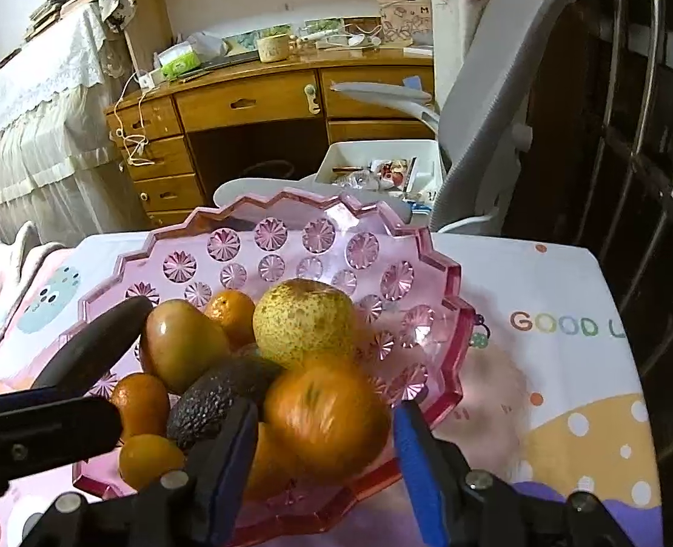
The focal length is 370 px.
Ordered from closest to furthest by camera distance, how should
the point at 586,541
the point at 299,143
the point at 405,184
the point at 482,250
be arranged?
the point at 586,541 → the point at 482,250 → the point at 405,184 → the point at 299,143

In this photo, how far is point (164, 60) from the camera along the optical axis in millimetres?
1108

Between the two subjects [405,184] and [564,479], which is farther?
[405,184]

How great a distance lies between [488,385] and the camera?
230 millimetres

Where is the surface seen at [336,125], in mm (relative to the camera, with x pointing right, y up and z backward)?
(1, 426, -1010)

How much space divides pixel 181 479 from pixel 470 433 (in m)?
0.189

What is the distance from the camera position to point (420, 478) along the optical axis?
8.2 cm

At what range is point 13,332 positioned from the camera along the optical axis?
1.092 ft

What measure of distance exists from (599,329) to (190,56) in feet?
4.590

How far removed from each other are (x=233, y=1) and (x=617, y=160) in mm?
1520

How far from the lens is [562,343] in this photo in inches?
9.68

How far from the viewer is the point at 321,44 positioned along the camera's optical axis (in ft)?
3.705

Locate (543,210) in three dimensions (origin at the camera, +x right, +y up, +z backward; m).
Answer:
(0.424, 0.138, -0.674)

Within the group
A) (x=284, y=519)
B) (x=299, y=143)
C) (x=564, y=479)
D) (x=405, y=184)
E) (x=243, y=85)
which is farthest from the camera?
(x=299, y=143)

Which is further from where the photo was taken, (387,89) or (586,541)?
(387,89)

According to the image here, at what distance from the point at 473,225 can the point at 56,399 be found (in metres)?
0.465

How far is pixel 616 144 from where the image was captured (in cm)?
43.3

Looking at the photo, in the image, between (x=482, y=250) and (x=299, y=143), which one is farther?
(x=299, y=143)

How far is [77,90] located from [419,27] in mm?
1281

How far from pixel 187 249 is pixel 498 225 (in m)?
0.402

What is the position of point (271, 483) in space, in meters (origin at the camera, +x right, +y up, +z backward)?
(-0.028, -0.091, -0.142)

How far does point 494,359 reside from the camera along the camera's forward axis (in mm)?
246

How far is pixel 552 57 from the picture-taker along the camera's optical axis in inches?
19.82
